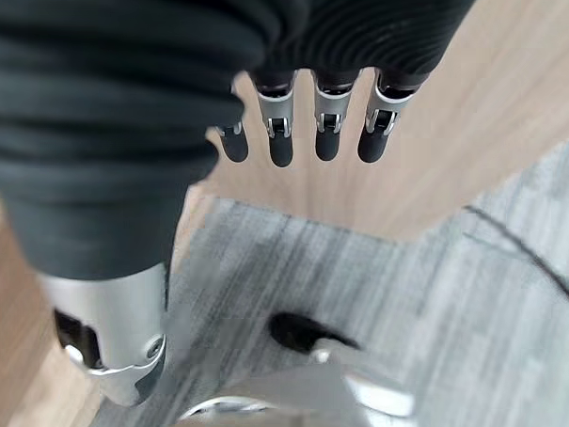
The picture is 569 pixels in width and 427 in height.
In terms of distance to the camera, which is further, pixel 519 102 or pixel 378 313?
pixel 378 313

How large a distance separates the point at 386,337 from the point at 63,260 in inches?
24.15

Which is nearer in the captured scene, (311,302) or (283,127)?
(283,127)

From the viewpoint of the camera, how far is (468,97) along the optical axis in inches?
8.39

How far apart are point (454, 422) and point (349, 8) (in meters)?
0.686

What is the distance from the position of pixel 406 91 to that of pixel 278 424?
0.151 m

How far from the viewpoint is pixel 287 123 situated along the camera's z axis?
15.8 cm

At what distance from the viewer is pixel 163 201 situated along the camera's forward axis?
0.061 meters

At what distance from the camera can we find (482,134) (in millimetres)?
246

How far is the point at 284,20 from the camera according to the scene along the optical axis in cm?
6.2

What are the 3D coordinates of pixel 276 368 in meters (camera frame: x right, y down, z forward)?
(-0.017, 0.299, 0.563)

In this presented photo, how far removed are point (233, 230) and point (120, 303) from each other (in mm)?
577

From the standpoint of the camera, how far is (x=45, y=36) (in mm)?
40

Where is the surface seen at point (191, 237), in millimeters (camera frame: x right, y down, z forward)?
(-203, 52, 633)

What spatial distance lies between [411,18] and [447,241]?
2.092ft

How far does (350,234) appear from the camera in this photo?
62.9 cm

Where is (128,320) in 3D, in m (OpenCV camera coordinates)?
(-0.038, 0.026, 0.068)

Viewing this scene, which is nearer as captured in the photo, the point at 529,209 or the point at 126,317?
the point at 126,317

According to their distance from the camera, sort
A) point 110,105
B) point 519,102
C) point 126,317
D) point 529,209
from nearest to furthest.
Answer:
point 110,105 → point 126,317 → point 519,102 → point 529,209

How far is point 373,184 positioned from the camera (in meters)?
0.392

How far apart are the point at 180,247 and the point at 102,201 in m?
0.591

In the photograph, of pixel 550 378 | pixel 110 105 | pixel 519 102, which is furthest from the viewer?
pixel 550 378

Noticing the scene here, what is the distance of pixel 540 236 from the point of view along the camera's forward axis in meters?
0.631
